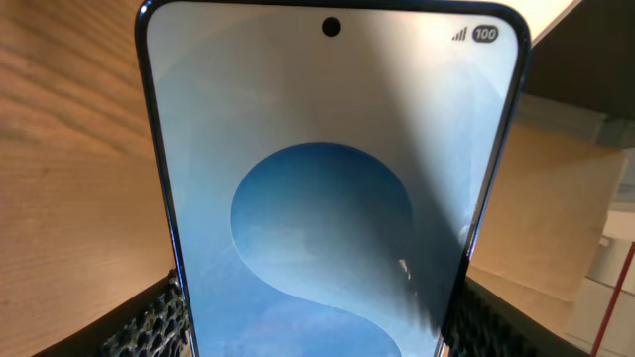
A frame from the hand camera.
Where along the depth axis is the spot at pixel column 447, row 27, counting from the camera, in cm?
6.1 cm
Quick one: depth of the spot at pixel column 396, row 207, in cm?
7.7 cm
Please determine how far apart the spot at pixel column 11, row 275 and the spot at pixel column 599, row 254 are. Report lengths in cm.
333.4 cm
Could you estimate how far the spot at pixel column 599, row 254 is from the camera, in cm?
248.4 cm
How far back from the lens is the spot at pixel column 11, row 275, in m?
0.214 m
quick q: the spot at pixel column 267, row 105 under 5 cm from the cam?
nope
